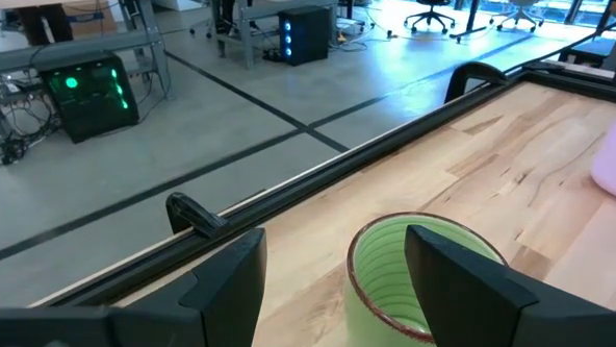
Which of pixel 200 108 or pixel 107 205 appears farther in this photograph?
pixel 200 108

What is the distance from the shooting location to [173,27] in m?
4.905

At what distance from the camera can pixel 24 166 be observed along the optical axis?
6.738 feet

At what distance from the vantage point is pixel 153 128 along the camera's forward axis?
242.2cm

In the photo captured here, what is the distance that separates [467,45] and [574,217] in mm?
4251

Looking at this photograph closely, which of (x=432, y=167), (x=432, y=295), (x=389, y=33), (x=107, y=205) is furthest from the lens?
(x=389, y=33)

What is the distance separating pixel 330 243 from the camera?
341 mm

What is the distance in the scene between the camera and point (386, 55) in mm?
3717

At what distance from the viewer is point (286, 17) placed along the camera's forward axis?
10.606ft

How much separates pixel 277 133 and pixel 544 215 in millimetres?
2021

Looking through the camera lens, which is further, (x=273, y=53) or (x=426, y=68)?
(x=273, y=53)

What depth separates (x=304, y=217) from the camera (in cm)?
37.4

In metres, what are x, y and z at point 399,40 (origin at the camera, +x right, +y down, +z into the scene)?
(1.128, -1.653, 4.233)

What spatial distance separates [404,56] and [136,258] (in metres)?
3.813

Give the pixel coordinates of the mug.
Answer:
(404, 273)

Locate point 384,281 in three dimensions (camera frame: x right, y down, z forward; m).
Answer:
(0.054, 0.077, 0.237)

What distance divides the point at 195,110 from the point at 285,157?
1044 mm

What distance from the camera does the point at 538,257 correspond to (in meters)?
0.323
